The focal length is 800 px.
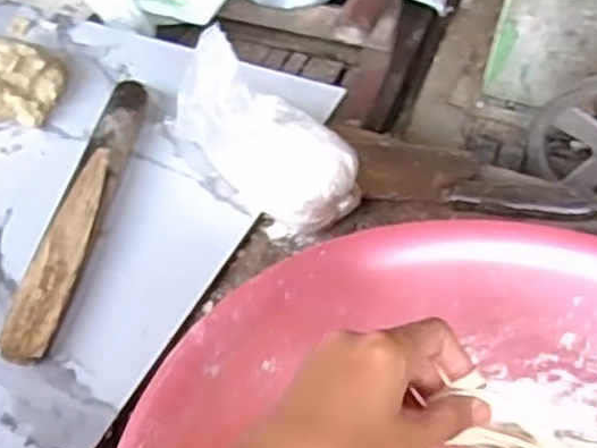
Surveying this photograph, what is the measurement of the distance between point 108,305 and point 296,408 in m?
0.307

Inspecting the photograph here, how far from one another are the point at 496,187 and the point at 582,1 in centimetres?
38.8

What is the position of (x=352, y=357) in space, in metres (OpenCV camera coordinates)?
(0.022, 0.055, 0.332)

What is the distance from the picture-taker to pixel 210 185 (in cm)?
68.8

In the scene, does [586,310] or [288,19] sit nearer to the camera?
[586,310]

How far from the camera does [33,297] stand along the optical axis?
22.03 inches

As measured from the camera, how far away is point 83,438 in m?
0.512

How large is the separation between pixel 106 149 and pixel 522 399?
14.98 inches

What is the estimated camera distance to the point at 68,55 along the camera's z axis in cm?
82.5

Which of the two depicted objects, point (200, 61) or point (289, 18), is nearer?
point (200, 61)

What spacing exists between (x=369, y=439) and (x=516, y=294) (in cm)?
23.6

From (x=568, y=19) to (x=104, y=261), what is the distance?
2.151 ft

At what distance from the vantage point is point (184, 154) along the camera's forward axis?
28.18 inches

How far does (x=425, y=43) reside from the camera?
1.540m

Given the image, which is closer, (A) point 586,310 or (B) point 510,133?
(A) point 586,310

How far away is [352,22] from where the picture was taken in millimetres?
1163

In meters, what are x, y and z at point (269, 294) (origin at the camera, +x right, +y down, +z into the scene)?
(-0.018, 0.041, 0.471)

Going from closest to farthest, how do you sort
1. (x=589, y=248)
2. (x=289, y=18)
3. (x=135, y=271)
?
(x=589, y=248) → (x=135, y=271) → (x=289, y=18)

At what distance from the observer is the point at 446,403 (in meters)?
0.356

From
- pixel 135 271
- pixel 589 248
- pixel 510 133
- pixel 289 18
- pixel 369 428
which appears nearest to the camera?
pixel 369 428

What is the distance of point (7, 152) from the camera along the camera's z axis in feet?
2.330

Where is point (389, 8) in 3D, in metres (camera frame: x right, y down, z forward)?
(0.143, -0.343, 1.277)

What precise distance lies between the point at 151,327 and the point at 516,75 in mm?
669
